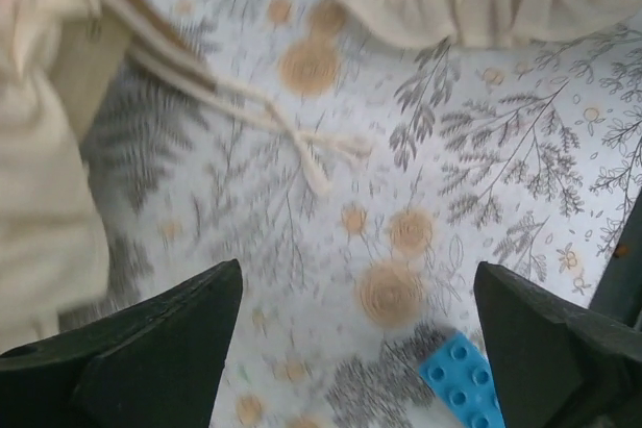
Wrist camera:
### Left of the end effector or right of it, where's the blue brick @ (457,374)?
Looks like right.

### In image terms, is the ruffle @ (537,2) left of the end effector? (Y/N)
N

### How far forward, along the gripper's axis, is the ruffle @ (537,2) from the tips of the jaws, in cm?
Approx. 20.4 cm.

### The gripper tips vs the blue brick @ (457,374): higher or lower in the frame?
In the frame, the gripper tips appear higher than the blue brick @ (457,374).

